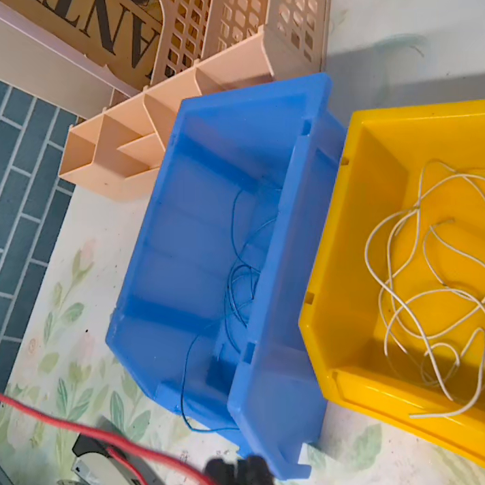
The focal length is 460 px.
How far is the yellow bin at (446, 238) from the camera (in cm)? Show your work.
Physical size ~ 18.3 cm
Opposite edges: (397, 426), (482, 101)
Size in the image = sqrt((482 - 397)**2 + (426 - 101)**2) = 336 px
Depth = focal length * physical size / size in the image = 460 * 18.3 / 336 = 25.1 cm
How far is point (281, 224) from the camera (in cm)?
28.2
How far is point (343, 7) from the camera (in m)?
0.471
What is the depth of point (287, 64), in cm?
41.1
